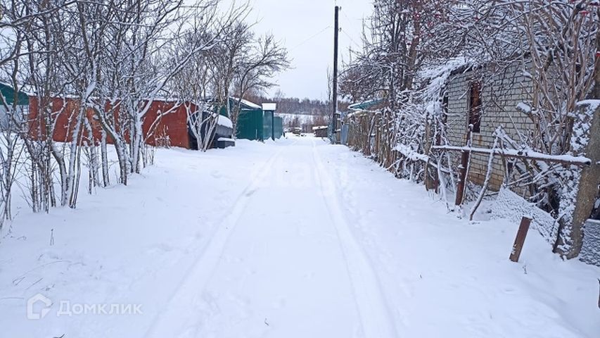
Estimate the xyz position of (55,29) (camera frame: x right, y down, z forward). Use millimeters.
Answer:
(-2713, -1540, 3988)

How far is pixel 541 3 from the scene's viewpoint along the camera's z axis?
12.0 ft

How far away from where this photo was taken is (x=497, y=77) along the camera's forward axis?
6.98 m

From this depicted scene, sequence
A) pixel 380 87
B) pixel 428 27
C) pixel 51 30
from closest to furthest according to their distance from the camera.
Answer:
pixel 51 30 < pixel 428 27 < pixel 380 87

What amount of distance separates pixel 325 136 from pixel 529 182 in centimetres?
3527

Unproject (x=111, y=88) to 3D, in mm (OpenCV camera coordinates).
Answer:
(-3124, -1335, 5965)

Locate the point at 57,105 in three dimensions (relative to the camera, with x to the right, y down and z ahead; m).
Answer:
(-3.68, -0.95, 5.45)

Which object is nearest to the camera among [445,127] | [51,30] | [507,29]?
[51,30]

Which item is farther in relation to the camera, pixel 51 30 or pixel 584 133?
pixel 51 30

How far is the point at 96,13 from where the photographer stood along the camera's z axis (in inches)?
182

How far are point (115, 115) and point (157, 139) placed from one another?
623cm

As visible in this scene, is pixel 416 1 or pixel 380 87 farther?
pixel 380 87

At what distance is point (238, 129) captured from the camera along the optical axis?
23.7 metres

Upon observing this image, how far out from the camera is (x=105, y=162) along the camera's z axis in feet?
19.1

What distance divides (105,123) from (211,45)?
2.32 meters

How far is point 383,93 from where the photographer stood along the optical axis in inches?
447

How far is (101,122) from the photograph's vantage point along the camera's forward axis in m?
5.48

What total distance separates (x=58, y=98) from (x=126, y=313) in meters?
3.75

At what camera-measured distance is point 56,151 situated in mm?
4312

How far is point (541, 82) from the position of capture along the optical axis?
156 inches

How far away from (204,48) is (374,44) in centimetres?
699

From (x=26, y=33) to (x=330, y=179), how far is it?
6.51 metres

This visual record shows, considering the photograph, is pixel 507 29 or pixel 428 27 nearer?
pixel 507 29
